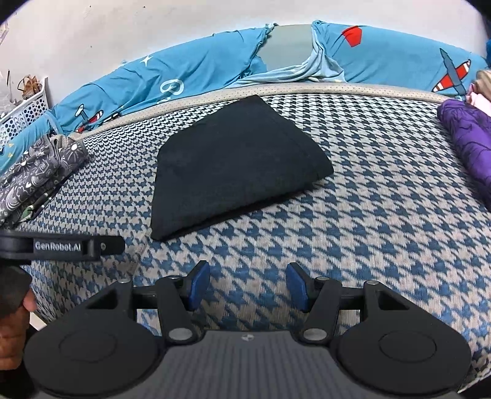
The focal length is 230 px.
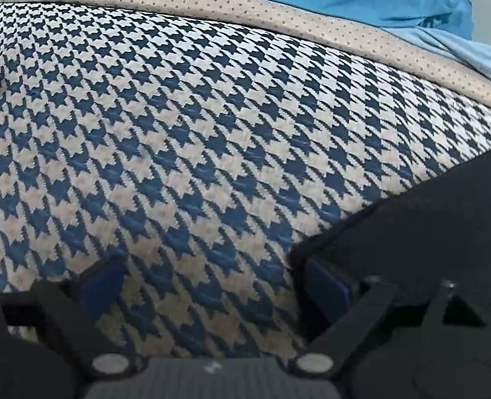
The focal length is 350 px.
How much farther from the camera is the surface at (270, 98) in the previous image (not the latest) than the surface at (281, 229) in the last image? 0.272 m.
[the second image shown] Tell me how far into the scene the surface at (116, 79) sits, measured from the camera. 0.240 m.
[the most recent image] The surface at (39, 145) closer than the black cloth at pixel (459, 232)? No.
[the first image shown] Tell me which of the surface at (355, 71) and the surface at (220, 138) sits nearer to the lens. The surface at (220, 138).
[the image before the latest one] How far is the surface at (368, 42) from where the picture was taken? 0.376 m.
